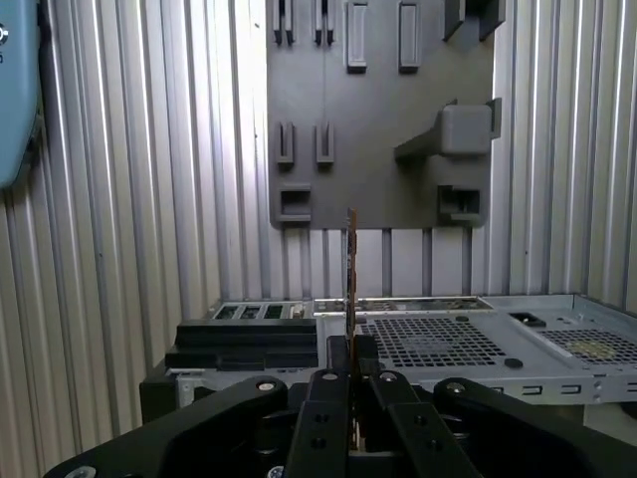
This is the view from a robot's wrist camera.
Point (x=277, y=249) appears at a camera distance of 37.5 cm.
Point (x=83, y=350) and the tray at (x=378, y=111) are 36.4 cm apart.
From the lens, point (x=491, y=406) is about 9.7 cm away.
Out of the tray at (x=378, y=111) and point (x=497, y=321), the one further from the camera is the tray at (x=378, y=111).
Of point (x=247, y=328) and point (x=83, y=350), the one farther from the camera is point (x=83, y=350).
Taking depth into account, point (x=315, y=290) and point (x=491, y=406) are 28.7 cm apart.
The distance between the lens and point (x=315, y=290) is 38.0 cm.
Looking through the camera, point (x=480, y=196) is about 33.1 cm away.
